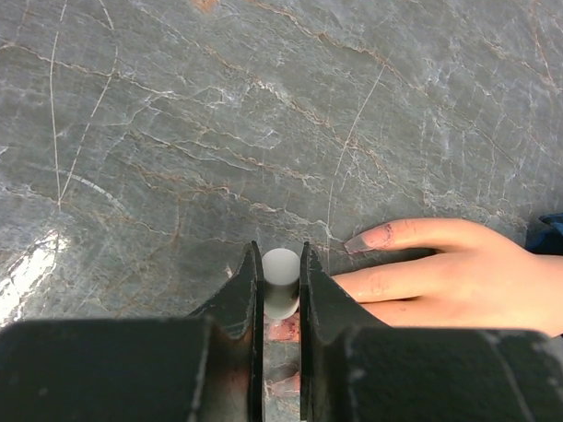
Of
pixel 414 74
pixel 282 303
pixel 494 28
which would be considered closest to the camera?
pixel 282 303

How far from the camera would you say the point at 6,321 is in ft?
0.451

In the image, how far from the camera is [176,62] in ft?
0.570

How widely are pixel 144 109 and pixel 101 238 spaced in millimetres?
61

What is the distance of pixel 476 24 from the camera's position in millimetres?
263

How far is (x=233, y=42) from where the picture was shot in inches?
7.34

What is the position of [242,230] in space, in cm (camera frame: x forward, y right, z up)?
(17.6, -1.9, -1.0)

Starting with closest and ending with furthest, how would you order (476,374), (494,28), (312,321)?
1. (476,374)
2. (312,321)
3. (494,28)

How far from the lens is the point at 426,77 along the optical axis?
23.6cm

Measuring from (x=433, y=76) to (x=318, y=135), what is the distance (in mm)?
104

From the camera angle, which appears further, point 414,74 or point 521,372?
point 414,74

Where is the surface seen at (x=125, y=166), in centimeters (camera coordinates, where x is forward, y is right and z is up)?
(16.0, -6.8, 2.0)

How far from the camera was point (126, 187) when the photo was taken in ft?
0.521

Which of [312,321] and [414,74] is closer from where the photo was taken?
[312,321]

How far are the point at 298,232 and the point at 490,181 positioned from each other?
0.506 feet

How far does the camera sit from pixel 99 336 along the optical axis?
34 mm

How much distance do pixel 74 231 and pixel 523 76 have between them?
326mm

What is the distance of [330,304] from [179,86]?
0.439ft

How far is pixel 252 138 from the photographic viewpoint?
184 millimetres

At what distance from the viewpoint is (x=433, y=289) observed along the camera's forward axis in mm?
177

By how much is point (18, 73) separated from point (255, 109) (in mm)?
102

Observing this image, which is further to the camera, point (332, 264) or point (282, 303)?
point (332, 264)

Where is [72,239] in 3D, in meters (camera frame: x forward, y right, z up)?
(0.149, -0.086, -0.012)
